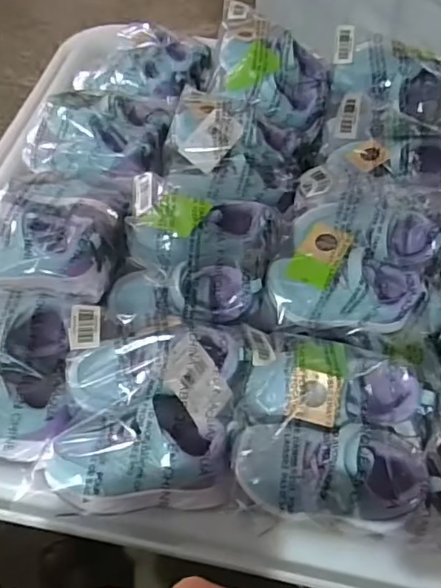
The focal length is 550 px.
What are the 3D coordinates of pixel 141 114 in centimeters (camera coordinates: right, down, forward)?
(-10.4, -23.7, 72.3)

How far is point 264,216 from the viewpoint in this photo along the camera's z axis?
600mm

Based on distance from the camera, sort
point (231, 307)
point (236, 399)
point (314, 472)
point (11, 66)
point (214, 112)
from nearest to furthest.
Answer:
point (314, 472)
point (236, 399)
point (231, 307)
point (214, 112)
point (11, 66)

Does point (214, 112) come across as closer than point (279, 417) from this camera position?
No

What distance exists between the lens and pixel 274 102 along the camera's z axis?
73.3 cm

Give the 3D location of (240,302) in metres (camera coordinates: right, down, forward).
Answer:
(0.021, 0.008, 0.568)

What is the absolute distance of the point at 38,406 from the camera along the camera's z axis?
20.21 inches

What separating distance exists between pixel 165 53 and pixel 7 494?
2.028ft

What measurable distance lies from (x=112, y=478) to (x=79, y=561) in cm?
61.2

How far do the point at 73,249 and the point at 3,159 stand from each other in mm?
243

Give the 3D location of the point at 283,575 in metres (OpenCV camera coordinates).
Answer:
(0.054, 0.242, 0.480)

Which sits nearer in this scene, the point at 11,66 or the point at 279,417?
the point at 279,417

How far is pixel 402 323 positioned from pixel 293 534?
249 millimetres

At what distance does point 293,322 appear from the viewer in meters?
0.582

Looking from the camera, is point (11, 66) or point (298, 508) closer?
point (298, 508)

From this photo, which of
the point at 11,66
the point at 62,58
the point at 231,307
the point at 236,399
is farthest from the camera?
the point at 11,66

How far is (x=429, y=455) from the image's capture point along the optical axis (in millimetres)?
465

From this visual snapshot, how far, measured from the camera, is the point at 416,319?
0.592m

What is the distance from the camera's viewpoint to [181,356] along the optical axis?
1.598 feet

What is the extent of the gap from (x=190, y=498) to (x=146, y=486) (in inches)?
1.57

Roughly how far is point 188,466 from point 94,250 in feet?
0.781

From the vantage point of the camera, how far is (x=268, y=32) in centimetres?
76.3

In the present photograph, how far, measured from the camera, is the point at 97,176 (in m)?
0.658
